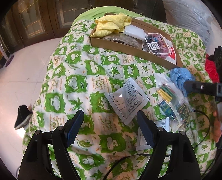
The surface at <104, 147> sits 0.118 meters from the camera.
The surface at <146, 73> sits 0.204 meters from the camera.
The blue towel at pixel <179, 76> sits 0.182 meters from the camera.
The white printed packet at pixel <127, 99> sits 0.166 meters from the camera.
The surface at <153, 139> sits 0.060 meters from the camera.
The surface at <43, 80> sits 0.182 meters from the camera.
